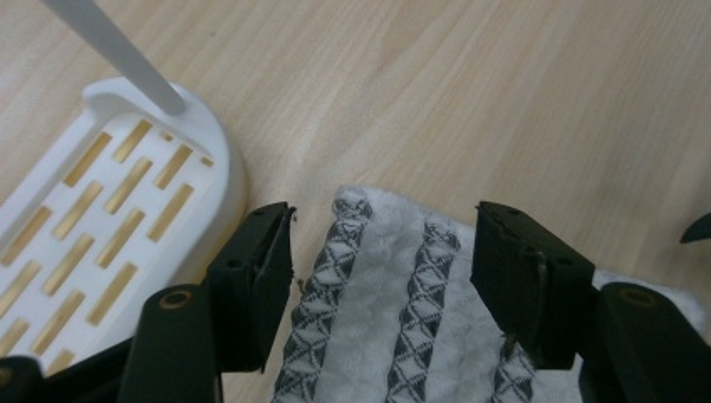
How far into the scene is the towel located at 403,328, counting from the camera? 12.7 cm
In terms of distance from the camera, does the point at 681,125 exceed the point at 83,34? yes
How far is the point at 492,185 from where the picture was taken? 14.3 cm
Give an estimate of the distance between the point at 492,185 and the towel located at 403,328. 6.5 cm
Estimate the distance between the camera and the point at 361,62. 15.1 cm
Straight-line distance, the point at 361,62 to the point at 227,141? 6.8 cm
depth of the point at 227,141 11.6 cm
